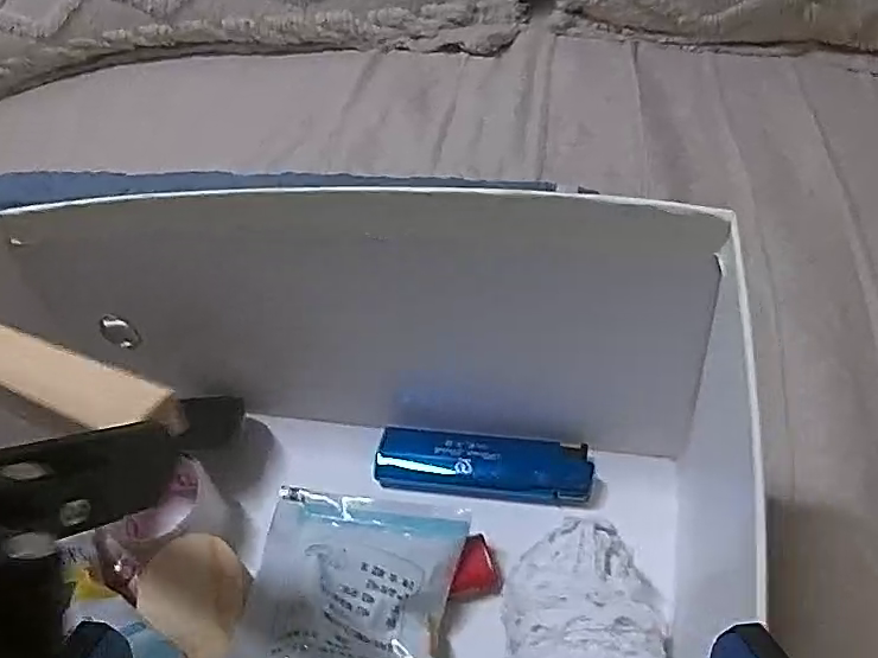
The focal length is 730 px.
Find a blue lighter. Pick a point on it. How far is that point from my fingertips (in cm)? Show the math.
Where the fingertips would meet: pixel (431, 629), depth ≈ 12.9 cm
Blue lighter: pixel (484, 468), depth ≈ 26.3 cm
Forward = object depth − fingertip depth = 26.3 − 12.9 = 13.4 cm
Right of the fingertips ≈ 2.0 cm
Down from the fingertips ≈ -2.2 cm
Distance = √(forward² + right² + down²) = √(13.4² + 2.0² + (-2.2)²) = 13.7 cm
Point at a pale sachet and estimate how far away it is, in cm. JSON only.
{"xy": [354, 620], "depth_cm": 21.0}
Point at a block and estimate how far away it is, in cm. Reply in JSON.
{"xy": [45, 371], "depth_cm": 16.2}
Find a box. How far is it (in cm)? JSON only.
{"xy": [348, 276], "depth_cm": 22.8}
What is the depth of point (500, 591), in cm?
24.1
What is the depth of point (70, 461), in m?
0.121
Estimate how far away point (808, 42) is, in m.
0.456
